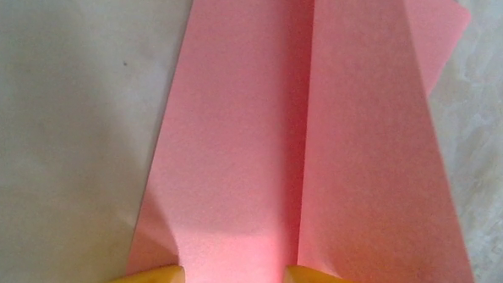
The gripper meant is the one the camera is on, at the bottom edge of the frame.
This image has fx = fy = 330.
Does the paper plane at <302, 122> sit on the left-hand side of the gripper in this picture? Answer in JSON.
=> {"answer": false}
